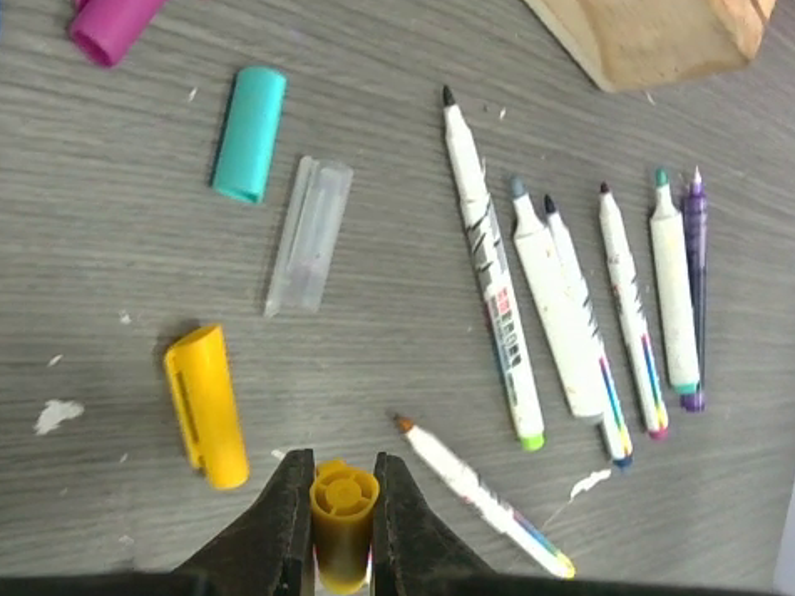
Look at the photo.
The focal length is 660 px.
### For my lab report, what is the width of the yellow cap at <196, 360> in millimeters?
approx. 14 millimetres

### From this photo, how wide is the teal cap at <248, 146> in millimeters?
approx. 13 millimetres

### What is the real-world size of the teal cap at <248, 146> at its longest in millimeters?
approx. 31 millimetres

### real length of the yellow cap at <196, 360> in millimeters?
approx. 40 millimetres

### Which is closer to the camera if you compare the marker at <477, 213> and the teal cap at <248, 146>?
the teal cap

